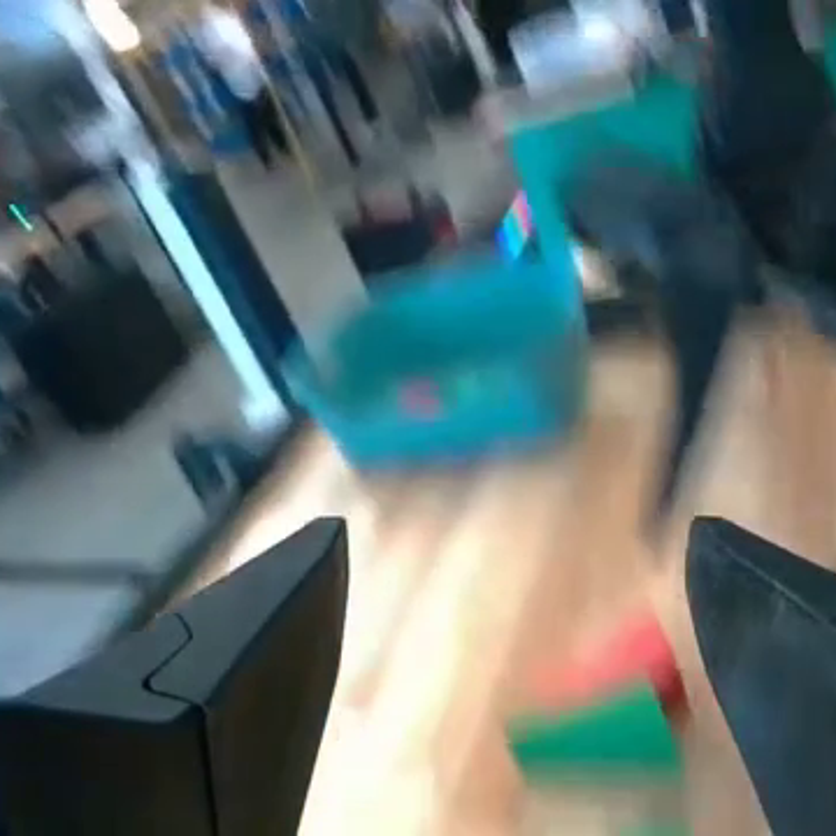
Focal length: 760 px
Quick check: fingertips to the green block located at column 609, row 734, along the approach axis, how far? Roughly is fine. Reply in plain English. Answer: Depth-wise, along the approach, the green block located at column 609, row 734 lies in front of the fingers by 5 in.
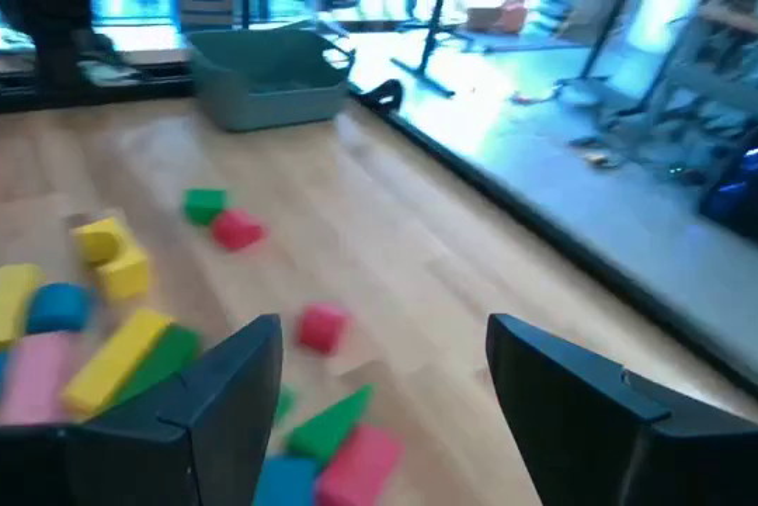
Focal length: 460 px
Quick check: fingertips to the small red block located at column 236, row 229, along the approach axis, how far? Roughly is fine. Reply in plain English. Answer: Depth-wise, along the approach, the small red block located at column 236, row 229 lies in front of the fingers by 11 in.
